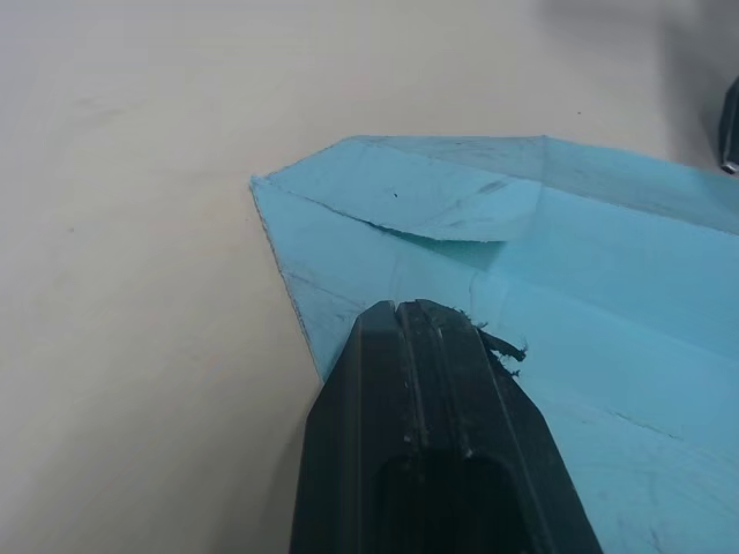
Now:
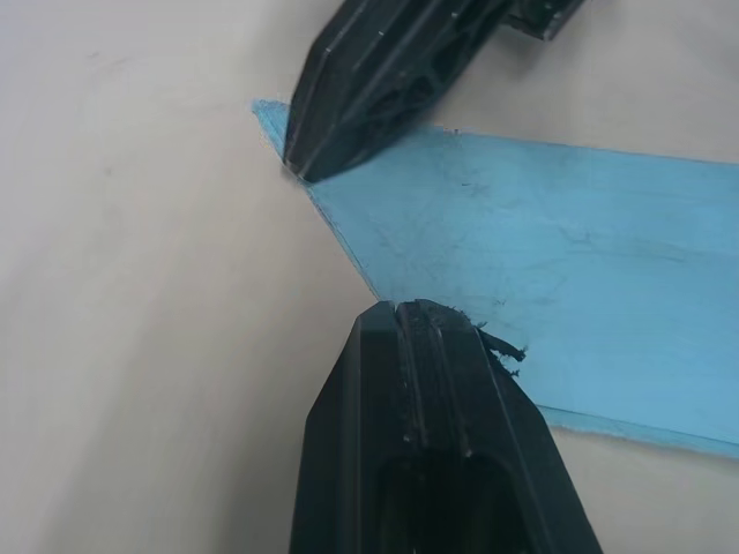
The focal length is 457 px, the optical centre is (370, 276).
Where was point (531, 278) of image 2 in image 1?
hidden
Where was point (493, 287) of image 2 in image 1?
hidden
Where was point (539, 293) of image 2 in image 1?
hidden
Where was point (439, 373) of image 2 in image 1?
on the gripper
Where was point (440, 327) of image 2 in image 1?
on the gripper
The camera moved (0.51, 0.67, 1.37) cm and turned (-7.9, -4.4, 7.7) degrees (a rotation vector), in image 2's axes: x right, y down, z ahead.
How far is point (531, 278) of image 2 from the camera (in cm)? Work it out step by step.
Same point in image 1: hidden, so can't triangulate
Depth ≈ 10.2 cm
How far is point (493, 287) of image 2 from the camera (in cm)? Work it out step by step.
Same point in image 1: hidden, so can't triangulate
Depth ≈ 10.1 cm
